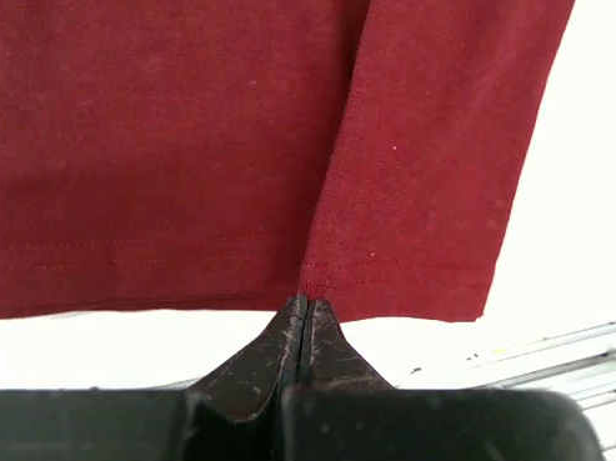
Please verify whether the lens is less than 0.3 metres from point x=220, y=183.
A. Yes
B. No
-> A
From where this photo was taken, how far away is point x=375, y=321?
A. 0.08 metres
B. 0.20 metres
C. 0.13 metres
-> B
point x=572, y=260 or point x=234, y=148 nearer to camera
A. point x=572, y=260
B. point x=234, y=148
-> B
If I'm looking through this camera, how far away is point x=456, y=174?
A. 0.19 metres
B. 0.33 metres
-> A
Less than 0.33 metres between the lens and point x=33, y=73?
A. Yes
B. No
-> A
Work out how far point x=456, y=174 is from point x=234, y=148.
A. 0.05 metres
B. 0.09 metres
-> B
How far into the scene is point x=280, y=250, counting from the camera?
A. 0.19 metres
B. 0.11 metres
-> A
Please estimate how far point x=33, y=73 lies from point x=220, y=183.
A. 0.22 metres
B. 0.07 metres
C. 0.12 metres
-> B
